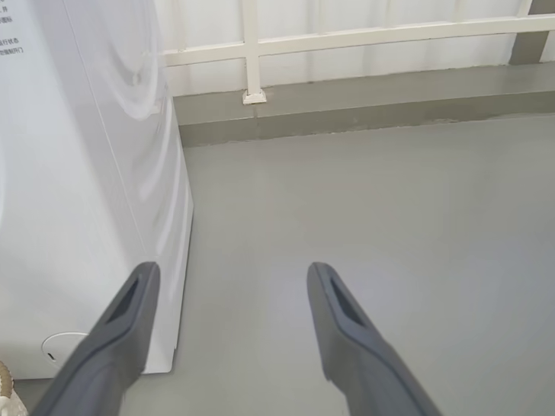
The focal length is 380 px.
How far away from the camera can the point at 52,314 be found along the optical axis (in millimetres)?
406

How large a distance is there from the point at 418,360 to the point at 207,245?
40.3cm

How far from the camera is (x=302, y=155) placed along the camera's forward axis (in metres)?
0.997

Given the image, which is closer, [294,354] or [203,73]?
[294,354]

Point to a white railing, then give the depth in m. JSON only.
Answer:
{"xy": [382, 34], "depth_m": 1.058}

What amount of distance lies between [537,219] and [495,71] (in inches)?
25.61

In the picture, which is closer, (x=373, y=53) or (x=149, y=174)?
(x=149, y=174)

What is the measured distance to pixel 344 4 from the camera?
104.5 cm

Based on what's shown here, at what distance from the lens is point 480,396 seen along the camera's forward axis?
497mm

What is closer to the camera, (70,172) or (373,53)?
(70,172)

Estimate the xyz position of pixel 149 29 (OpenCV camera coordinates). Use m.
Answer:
(-0.180, -0.255, 0.509)

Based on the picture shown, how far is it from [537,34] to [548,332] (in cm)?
105.7

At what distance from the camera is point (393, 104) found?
3.478ft

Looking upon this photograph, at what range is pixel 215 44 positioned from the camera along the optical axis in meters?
1.035

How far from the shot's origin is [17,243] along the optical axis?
13.28 inches

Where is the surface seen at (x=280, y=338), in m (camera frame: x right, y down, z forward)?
(0.005, 0.197, 0.567)

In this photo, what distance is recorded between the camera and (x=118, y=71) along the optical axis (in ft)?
1.221

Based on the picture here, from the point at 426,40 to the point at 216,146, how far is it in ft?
2.354
